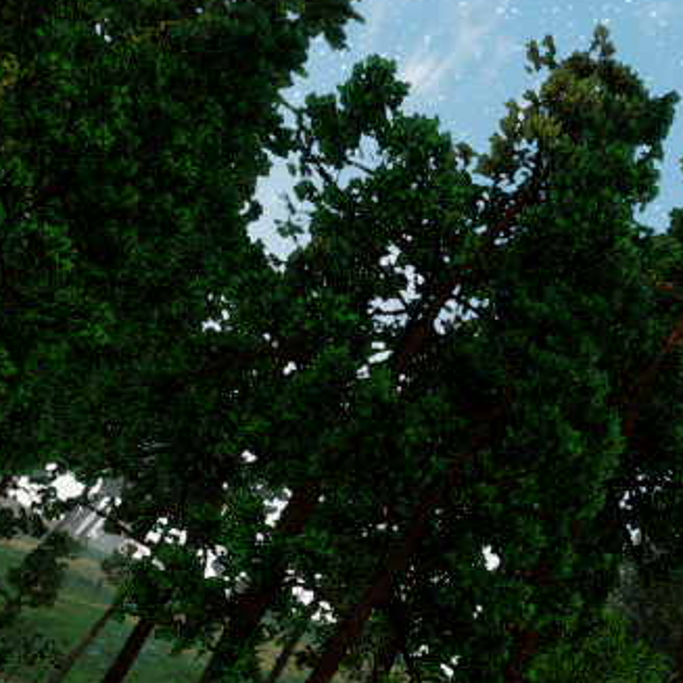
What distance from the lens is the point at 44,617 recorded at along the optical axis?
59826 mm

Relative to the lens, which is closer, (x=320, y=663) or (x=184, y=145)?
(x=320, y=663)

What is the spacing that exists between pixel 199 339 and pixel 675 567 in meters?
20.3

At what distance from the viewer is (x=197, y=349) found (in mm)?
18485

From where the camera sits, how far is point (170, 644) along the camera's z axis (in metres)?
63.5

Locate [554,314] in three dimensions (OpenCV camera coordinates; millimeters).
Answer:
(6033, -772, 18424)

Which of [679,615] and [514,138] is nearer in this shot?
[514,138]

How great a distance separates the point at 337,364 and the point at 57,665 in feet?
150

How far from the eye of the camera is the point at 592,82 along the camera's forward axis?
24.8 m

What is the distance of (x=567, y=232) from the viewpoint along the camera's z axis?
20056mm

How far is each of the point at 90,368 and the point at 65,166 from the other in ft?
14.8

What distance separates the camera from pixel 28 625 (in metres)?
57.3

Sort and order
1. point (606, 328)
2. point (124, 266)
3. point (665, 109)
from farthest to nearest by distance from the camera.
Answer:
point (665, 109)
point (606, 328)
point (124, 266)

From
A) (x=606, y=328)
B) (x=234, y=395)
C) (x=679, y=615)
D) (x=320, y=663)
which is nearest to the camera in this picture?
(x=320, y=663)

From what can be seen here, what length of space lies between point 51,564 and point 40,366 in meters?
43.7

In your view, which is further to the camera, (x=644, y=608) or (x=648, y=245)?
(x=644, y=608)

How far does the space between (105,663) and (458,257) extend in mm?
52810

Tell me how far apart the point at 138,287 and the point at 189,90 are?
5.80m

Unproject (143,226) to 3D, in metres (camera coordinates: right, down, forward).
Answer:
(-4.12, -2.35, 16.39)

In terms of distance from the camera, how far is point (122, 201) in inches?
611

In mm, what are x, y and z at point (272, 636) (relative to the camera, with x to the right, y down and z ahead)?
(-1325, 5741, 12764)

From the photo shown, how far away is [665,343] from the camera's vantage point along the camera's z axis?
2658 centimetres
